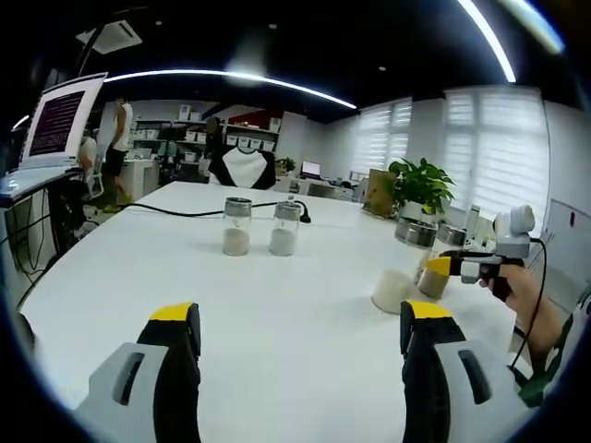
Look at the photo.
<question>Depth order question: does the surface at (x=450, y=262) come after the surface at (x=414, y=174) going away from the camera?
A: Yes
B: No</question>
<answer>B</answer>
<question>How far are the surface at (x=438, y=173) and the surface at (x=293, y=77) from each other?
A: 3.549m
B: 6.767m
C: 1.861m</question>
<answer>A</answer>
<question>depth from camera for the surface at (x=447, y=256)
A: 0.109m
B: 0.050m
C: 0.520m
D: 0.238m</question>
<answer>D</answer>
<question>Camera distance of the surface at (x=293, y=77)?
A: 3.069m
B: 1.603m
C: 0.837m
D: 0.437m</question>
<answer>A</answer>
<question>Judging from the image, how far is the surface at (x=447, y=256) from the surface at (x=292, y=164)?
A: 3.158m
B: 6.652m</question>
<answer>A</answer>
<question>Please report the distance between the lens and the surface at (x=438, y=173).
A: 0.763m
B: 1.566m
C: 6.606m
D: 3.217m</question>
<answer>A</answer>
